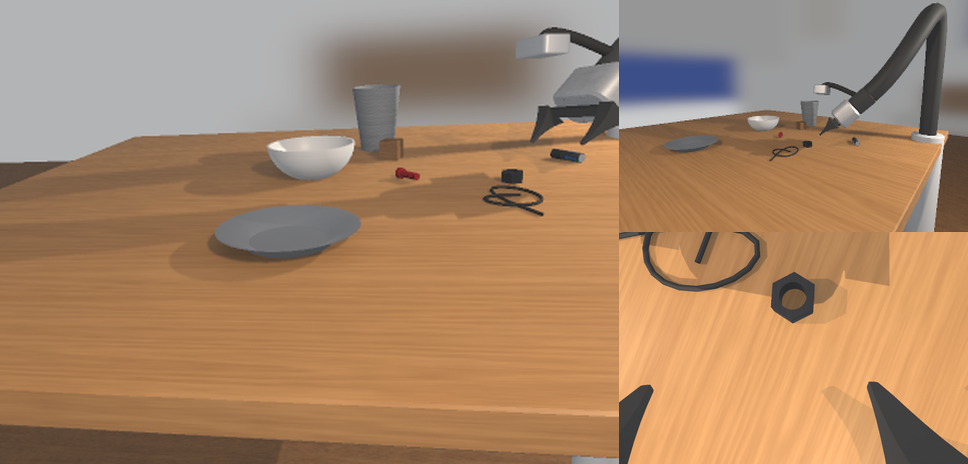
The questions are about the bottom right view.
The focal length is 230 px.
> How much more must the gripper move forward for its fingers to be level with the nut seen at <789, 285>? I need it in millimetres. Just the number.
68
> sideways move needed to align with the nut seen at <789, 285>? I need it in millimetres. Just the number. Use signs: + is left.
-15
